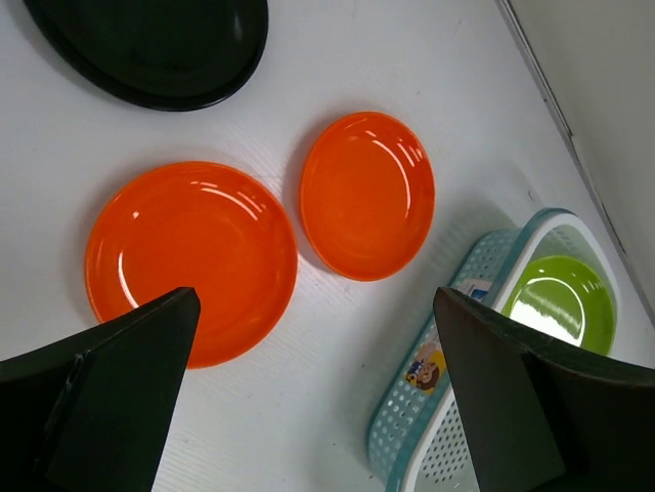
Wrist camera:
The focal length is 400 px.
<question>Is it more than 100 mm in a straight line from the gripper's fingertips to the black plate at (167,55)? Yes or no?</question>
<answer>yes</answer>
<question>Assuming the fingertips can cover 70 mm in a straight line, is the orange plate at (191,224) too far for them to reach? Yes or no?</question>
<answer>yes</answer>
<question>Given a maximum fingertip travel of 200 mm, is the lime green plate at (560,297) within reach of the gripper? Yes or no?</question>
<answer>no</answer>
